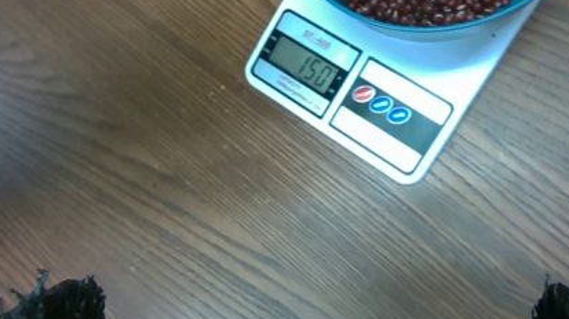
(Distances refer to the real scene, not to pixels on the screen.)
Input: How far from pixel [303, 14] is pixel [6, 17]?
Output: approximately 0.307 meters
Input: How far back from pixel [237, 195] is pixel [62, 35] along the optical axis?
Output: approximately 0.070 meters
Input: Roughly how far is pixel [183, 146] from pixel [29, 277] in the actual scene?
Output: approximately 0.181 meters
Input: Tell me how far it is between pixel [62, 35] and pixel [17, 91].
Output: approximately 0.068 meters
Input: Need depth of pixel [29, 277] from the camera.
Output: approximately 0.404 meters
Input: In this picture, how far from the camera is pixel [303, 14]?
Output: approximately 0.322 meters
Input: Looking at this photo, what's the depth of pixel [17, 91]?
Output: approximately 0.429 meters
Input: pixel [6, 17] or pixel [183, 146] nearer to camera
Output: pixel [183, 146]
